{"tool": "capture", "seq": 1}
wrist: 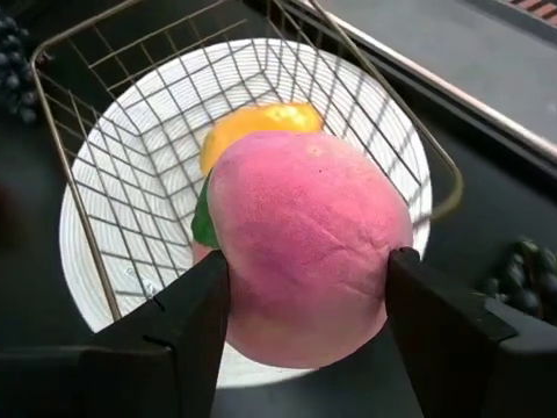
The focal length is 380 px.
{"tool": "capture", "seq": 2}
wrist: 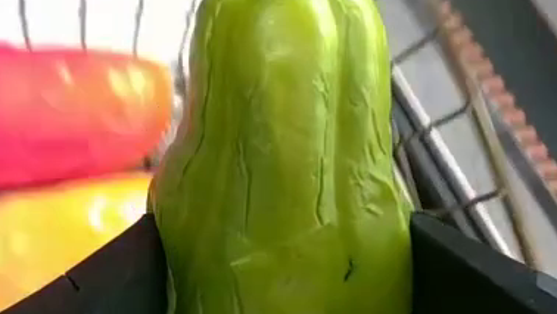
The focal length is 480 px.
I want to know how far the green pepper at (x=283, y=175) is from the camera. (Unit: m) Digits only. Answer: 0.082
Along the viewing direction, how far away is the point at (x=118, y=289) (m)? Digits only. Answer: 0.072
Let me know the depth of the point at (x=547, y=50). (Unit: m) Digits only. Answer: 1.804
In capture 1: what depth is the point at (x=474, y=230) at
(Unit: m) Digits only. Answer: 0.334
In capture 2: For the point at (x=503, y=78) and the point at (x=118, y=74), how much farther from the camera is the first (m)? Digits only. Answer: 1.461
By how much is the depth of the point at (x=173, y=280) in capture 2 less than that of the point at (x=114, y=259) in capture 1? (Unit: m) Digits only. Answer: 0.272
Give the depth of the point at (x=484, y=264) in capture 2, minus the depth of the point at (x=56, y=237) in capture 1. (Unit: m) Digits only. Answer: -0.306
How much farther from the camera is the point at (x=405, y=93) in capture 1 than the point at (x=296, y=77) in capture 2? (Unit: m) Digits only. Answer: 0.310
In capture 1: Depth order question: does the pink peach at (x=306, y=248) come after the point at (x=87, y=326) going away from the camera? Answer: No.
